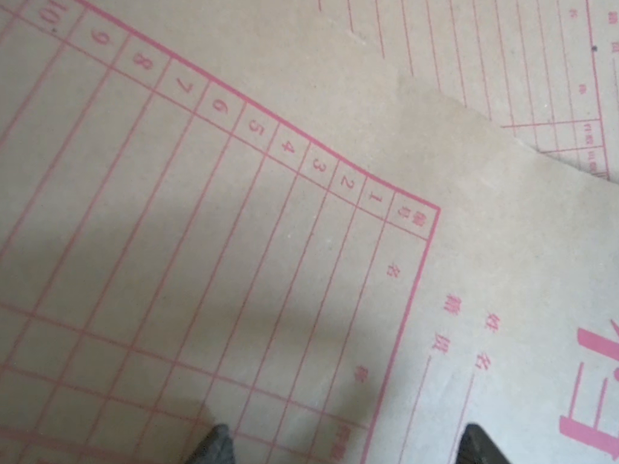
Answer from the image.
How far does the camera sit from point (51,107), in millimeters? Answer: 93 millimeters
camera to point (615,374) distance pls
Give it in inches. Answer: 5.0 inches
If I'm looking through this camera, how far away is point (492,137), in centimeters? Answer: 12.8 centimeters
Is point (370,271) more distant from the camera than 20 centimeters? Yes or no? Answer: no
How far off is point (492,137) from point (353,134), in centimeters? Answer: 5.0 centimeters
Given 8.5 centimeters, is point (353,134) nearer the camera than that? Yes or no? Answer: no
